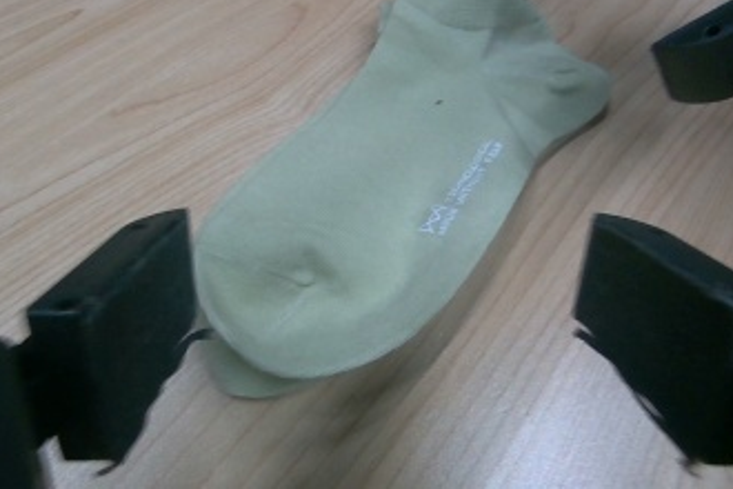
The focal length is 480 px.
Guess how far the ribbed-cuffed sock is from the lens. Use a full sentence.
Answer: The distance from the camera to the ribbed-cuffed sock is 6.3 in.
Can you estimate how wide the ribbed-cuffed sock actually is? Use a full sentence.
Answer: The physical width of the ribbed-cuffed sock comes out to 3.1 in.
